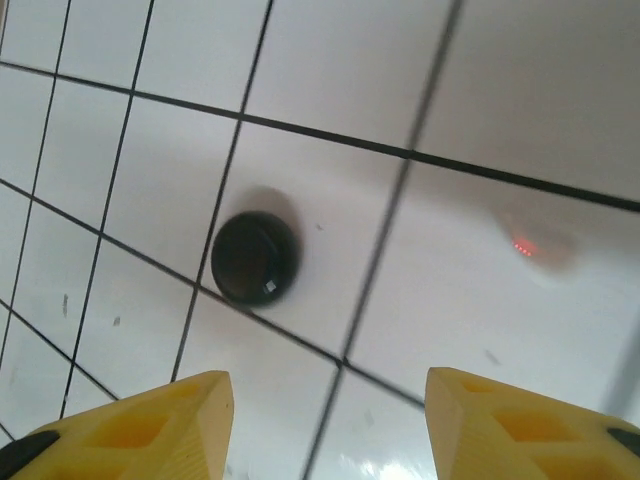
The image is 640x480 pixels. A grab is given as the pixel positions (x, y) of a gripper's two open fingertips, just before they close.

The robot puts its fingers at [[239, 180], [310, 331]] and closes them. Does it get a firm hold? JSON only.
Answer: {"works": true}

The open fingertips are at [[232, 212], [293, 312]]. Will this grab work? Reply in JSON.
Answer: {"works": true}

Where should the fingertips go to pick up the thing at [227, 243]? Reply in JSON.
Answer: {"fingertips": [[259, 192], [262, 328]]}

